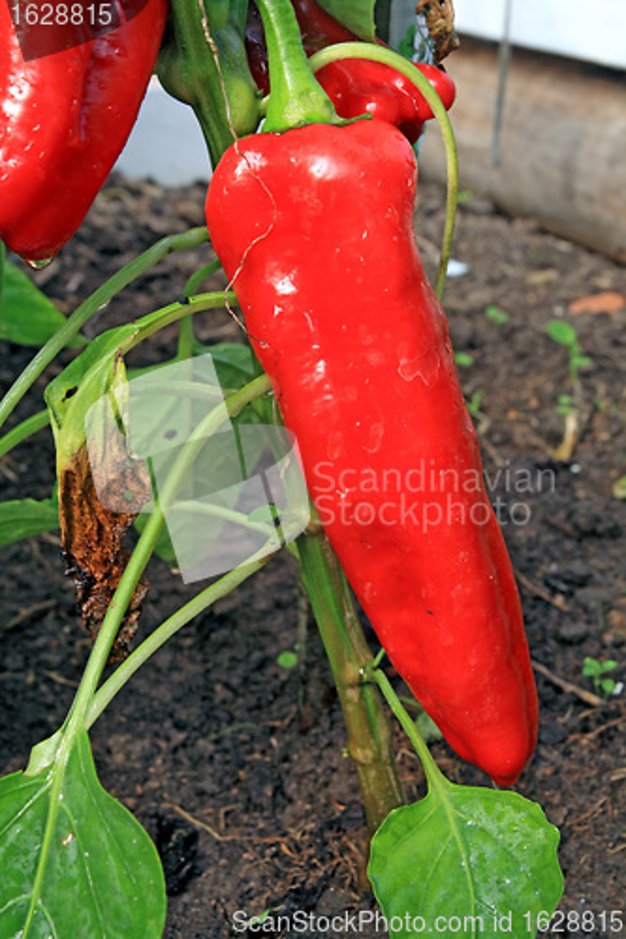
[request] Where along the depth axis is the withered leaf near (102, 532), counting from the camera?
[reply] 14.7 in.
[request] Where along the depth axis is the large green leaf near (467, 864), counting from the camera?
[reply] 15.0 in.
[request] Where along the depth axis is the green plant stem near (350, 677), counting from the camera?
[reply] 16.4 in.
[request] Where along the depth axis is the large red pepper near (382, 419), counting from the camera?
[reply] 14.3 in.
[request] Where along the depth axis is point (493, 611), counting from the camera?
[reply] 15.2 in.
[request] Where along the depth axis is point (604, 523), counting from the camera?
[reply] 23.5 in.
